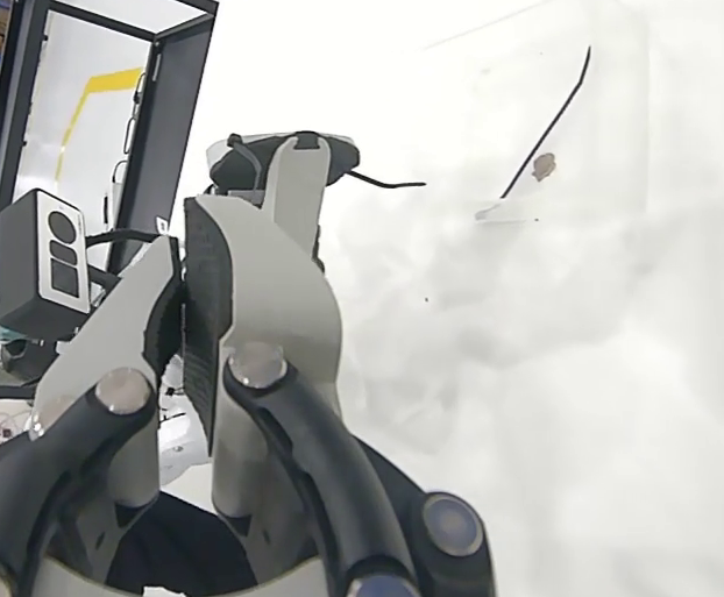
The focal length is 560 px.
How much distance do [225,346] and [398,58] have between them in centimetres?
34.2

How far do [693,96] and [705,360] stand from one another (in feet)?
0.356

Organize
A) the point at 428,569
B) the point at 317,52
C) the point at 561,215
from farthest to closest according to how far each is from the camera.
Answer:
1. the point at 317,52
2. the point at 561,215
3. the point at 428,569

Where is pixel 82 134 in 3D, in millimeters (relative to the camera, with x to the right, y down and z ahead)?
(-1602, -898, 2893)

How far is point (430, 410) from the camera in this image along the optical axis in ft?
1.159

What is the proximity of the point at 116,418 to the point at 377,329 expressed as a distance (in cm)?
31.1

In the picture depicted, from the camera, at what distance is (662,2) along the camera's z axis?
27.1 centimetres

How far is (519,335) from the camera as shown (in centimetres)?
31.7

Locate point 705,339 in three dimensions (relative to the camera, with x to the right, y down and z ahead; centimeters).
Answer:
(13.1, 1.5, 26.1)

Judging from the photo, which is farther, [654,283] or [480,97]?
[480,97]

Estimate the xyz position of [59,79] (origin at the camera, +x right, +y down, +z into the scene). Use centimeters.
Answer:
(-205.2, -145.2, 333.9)

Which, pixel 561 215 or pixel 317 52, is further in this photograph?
pixel 317 52

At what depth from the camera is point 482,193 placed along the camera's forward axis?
0.335 m

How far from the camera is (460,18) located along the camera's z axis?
1.147 ft

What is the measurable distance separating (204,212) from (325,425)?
4.8 cm

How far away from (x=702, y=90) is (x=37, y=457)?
0.287 m

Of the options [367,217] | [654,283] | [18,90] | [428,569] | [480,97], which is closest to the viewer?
[428,569]

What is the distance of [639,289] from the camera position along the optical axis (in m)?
0.279

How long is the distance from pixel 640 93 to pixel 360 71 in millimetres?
195

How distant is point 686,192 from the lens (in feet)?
0.875

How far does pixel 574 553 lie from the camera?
0.963 ft

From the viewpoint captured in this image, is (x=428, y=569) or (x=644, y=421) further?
(x=644, y=421)

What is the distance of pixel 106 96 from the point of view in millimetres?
2652
